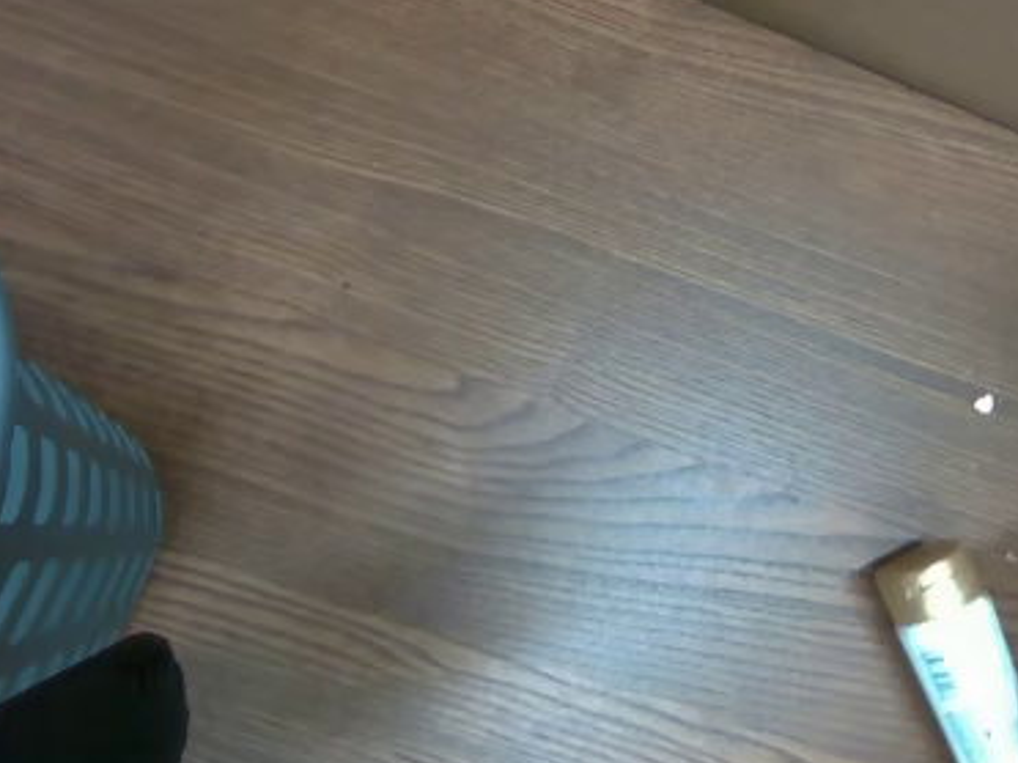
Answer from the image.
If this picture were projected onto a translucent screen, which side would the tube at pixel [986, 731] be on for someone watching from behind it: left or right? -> Left.
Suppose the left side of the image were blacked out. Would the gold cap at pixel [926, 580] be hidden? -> No.
